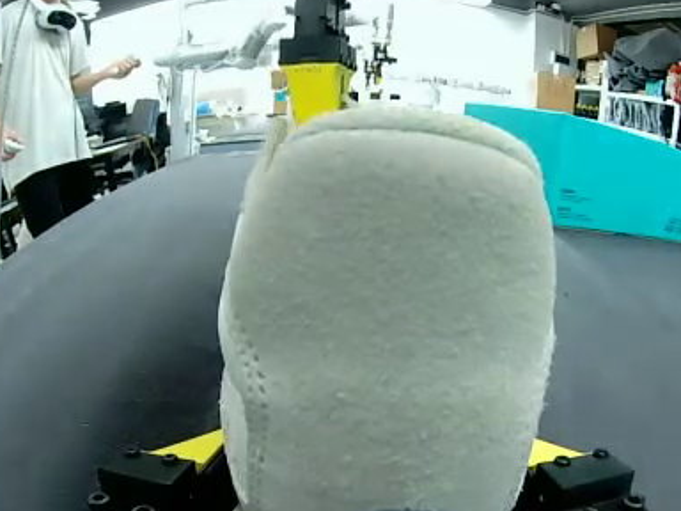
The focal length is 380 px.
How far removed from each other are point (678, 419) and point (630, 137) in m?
0.370

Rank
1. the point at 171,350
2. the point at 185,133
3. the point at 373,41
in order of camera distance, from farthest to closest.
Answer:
1. the point at 185,133
2. the point at 373,41
3. the point at 171,350

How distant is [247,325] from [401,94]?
423.7 centimetres

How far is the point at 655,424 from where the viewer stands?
0.123m

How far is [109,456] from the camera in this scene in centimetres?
11.7

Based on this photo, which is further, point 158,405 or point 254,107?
point 254,107

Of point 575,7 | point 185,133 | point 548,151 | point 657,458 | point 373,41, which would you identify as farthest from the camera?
point 575,7

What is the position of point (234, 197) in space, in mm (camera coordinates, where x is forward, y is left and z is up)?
(478, 140, 78)

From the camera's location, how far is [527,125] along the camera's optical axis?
1.410 ft

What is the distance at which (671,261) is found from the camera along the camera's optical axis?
12.82 inches

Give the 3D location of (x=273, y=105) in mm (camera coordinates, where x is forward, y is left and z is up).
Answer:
(4178, 810, 1805)

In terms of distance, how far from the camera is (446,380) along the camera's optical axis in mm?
56

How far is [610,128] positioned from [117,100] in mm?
5166

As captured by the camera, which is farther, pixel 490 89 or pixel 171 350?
pixel 490 89

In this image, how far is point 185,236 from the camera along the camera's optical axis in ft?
1.145

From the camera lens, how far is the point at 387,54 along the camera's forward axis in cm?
154.9

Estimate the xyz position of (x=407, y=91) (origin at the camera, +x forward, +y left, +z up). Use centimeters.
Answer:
(380.9, -70.0, 183.4)

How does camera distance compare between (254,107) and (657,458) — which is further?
(254,107)

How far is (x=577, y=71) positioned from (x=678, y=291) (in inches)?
208.16

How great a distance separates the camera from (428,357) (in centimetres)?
5.6

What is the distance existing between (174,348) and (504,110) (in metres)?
0.534

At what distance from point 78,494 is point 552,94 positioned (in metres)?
3.002

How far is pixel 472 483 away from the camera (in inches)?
2.18
